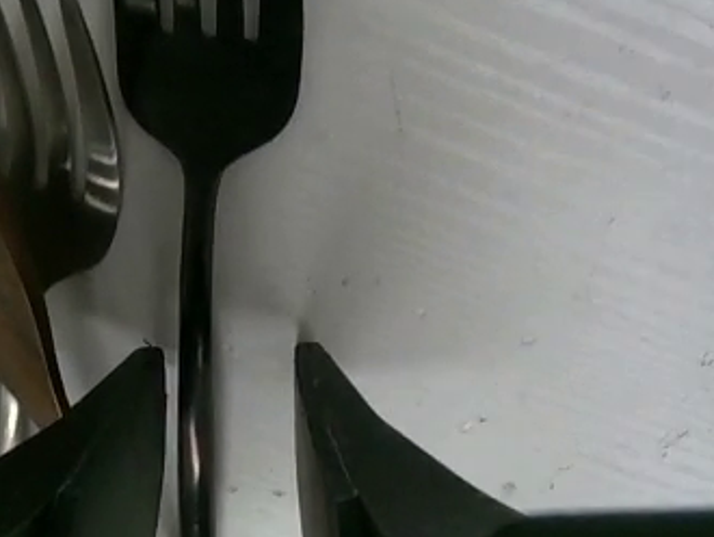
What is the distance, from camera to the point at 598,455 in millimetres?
157

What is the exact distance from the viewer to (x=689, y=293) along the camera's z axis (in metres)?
0.138

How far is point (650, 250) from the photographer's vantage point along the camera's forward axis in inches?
5.28

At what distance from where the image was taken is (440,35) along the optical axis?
0.118 m

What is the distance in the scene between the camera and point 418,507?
0.079m

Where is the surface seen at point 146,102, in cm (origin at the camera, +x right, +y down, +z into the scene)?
(-3.0, -2.4, 12.0)

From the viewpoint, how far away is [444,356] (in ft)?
0.481

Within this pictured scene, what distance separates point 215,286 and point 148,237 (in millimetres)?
14

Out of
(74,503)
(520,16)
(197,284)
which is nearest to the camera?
(74,503)

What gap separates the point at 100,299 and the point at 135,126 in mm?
34

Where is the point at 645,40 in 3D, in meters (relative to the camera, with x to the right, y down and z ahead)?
(0.038, -0.030, 0.117)

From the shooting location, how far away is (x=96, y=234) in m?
0.132

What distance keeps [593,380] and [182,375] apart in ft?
0.229

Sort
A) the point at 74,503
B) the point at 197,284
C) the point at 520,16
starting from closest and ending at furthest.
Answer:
the point at 74,503 < the point at 520,16 < the point at 197,284

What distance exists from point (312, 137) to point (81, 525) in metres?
0.068

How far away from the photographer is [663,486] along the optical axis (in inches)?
6.30

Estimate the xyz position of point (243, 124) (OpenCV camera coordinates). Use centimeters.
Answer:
(-1.6, -2.1, 12.2)

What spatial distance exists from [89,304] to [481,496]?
0.277 feet

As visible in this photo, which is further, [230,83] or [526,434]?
[526,434]

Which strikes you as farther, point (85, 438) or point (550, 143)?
point (550, 143)

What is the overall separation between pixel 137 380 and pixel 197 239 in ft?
0.083

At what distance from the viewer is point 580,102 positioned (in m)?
0.122

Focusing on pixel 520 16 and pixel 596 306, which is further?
pixel 596 306
